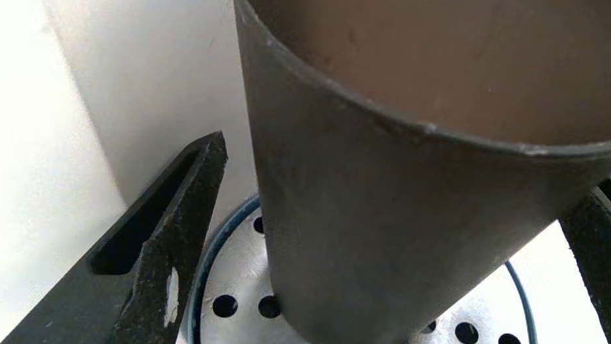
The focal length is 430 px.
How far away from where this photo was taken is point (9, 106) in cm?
7.4

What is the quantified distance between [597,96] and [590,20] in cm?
1.5

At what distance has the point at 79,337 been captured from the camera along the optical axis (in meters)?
0.07

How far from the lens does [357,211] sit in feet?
0.21

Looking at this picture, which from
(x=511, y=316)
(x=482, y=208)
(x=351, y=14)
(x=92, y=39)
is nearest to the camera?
(x=482, y=208)

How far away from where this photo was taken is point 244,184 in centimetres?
16.7

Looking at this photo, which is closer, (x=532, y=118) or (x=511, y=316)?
(x=532, y=118)

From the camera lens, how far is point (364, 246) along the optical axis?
0.07 m

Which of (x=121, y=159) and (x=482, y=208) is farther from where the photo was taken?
(x=121, y=159)

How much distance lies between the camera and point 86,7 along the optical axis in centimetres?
7.4

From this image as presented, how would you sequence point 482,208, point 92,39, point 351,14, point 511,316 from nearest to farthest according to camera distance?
point 482,208 < point 92,39 < point 351,14 < point 511,316

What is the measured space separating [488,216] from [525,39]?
0.06m

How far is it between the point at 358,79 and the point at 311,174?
0.193 ft

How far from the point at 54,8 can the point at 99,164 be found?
0.03m

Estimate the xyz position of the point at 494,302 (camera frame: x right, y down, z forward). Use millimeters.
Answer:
(71, 49, 155)

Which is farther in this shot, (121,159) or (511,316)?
(511,316)

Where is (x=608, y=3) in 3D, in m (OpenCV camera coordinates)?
(0.056, -0.031, 0.073)

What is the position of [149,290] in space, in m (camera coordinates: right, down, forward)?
(-0.028, 0.021, 0.080)

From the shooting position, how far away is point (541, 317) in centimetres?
15.2

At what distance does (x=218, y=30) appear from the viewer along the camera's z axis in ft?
0.35

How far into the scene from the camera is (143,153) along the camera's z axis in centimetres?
10.3

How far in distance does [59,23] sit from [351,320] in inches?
3.30
